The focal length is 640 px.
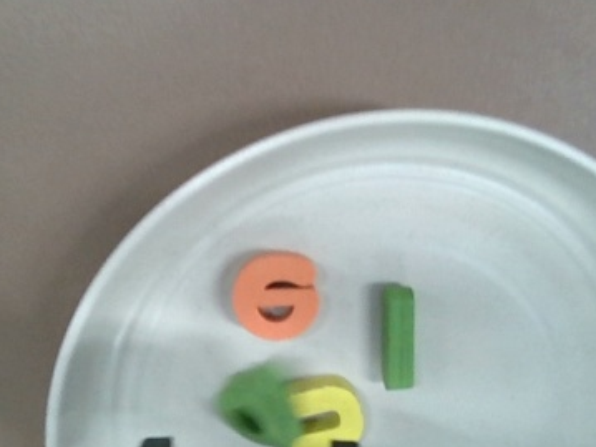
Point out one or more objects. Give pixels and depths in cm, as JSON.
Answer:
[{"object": "beige plate", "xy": [542, 343], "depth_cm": 20.1}]

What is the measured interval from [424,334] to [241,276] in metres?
0.060

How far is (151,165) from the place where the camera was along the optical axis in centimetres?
18.5

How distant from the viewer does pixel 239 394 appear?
19.4cm

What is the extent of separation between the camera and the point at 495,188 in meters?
0.184

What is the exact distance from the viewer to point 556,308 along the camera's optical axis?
19.8 centimetres

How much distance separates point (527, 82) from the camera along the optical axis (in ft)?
0.616

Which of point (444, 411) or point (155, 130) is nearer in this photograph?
point (155, 130)

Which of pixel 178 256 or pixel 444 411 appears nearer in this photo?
pixel 178 256

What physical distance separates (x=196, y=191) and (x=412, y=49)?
0.074 m

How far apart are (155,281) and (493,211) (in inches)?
3.91

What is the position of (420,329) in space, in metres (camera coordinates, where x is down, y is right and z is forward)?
(0.033, 0.038, 0.198)

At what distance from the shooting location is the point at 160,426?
195mm

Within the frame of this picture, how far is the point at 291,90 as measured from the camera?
7.22 inches

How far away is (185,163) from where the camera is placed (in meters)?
0.186

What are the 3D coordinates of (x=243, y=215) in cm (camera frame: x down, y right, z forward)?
(-0.2, -1.6, 18.2)

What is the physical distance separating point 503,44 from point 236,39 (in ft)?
0.250
